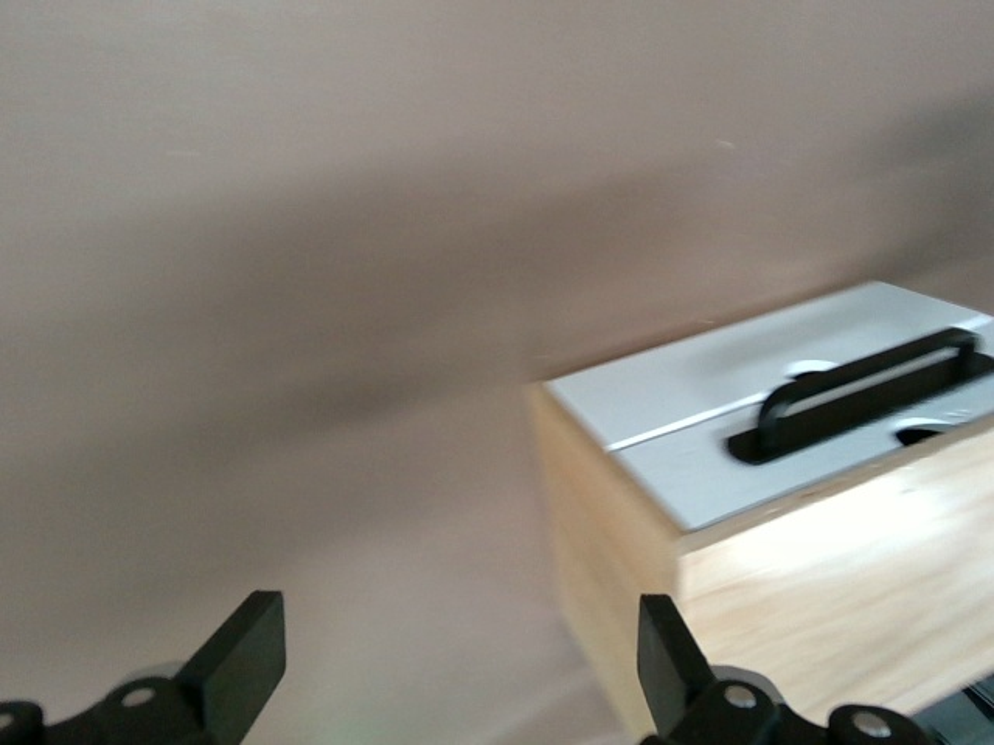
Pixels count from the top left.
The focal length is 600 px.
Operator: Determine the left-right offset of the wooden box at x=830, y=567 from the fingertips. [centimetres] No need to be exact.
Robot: 19 to the right
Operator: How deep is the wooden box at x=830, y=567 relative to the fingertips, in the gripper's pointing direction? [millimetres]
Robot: 162
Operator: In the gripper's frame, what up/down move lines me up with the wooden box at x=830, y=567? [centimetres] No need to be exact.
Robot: 6 down
